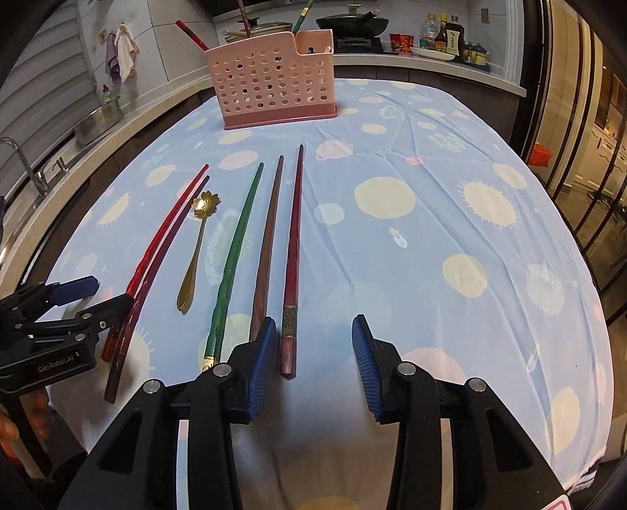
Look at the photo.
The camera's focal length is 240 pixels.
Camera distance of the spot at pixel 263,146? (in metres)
0.269
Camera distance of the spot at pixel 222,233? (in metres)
0.184
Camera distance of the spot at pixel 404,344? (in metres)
0.120
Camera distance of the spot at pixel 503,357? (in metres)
0.104
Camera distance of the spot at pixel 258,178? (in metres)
0.225
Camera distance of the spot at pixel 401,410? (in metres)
0.062
